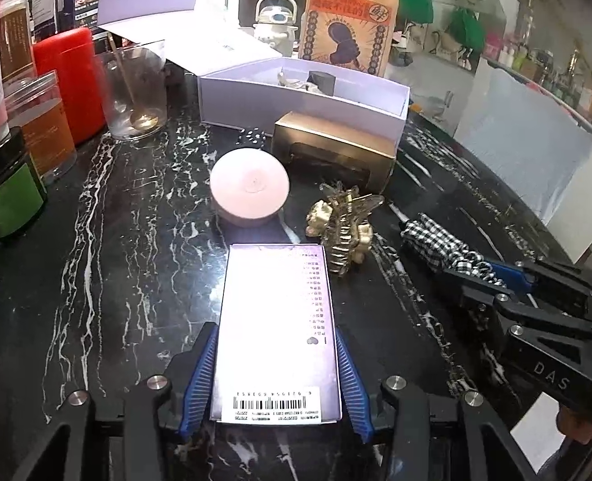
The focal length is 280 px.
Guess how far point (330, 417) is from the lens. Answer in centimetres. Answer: roughly 8.8 cm
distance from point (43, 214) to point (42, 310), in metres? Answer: roughly 0.108 m
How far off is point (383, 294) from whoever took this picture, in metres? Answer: roughly 0.155 m
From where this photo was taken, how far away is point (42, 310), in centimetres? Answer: roughly 11.0 cm
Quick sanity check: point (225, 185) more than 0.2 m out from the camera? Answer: no
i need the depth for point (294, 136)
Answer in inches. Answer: roughly 8.4 in
